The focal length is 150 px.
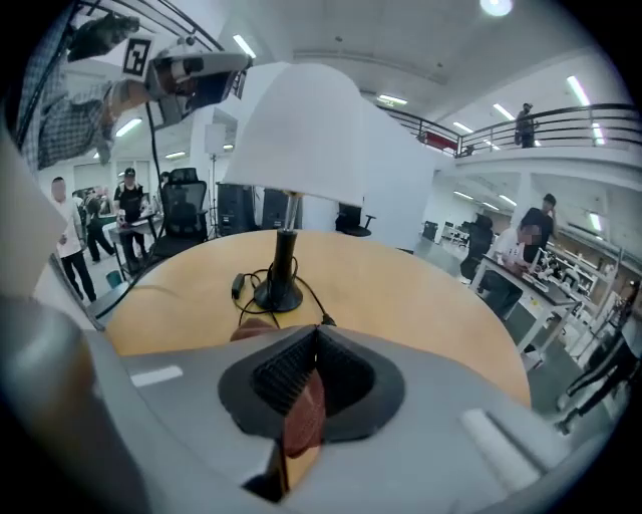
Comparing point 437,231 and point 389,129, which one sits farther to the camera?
point 437,231

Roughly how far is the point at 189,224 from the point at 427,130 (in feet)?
18.191

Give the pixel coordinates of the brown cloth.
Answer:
(300, 413)

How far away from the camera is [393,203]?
8.080 ft

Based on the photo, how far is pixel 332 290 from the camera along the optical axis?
0.329 m

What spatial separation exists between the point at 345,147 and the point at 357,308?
0.900ft

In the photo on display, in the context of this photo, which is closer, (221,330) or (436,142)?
(221,330)

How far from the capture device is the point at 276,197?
1.948m

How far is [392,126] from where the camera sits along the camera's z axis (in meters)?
1.946

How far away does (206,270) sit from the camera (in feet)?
1.041

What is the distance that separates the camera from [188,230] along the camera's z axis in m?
1.307

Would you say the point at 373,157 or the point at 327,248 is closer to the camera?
the point at 327,248

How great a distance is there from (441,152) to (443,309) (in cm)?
517.8

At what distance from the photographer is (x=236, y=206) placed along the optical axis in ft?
6.477

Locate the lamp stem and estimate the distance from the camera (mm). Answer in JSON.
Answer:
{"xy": [288, 235], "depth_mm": 236}

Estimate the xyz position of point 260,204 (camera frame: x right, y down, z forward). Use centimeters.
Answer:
(-101.6, -84.3, 244.8)

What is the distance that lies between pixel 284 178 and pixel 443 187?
6088 mm

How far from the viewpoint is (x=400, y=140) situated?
6.649 ft

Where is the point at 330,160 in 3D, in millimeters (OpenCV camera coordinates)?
(14, -114, 168)
